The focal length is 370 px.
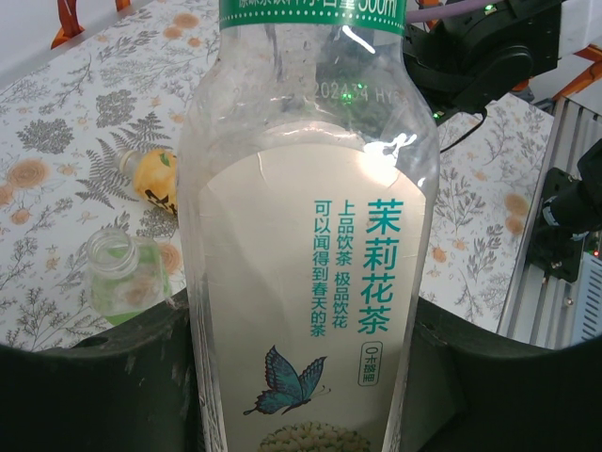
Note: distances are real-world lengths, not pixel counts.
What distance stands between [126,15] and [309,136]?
69.9 cm

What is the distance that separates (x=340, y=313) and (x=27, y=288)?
416 millimetres

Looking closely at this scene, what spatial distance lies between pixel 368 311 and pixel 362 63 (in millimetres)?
48

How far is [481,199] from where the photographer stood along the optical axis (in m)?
0.545

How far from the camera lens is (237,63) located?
7.3cm

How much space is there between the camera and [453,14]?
24.9 centimetres

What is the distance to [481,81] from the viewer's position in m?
0.261

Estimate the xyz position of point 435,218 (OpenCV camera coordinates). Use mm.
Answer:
(191, -11, 512)

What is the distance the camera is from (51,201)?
0.421 m

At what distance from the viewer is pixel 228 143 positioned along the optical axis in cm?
6.7

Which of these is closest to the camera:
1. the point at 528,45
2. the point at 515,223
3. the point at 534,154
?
the point at 528,45

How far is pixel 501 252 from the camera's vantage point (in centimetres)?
50.6

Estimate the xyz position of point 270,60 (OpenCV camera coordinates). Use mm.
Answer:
(-5, -31, 70)

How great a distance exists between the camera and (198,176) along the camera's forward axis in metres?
0.070

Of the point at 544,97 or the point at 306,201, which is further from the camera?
the point at 544,97

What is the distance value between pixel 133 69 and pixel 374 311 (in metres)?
0.590

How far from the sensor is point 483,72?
25.5 cm

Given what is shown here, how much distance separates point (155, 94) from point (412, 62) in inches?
15.30

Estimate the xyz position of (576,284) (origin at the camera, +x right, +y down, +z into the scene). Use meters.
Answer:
(0.384, 0.080, 0.503)

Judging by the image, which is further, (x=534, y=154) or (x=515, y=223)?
(x=534, y=154)

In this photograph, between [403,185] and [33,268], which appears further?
[33,268]

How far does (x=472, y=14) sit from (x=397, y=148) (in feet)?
0.839

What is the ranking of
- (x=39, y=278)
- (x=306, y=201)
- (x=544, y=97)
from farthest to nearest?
(x=544, y=97) → (x=39, y=278) → (x=306, y=201)
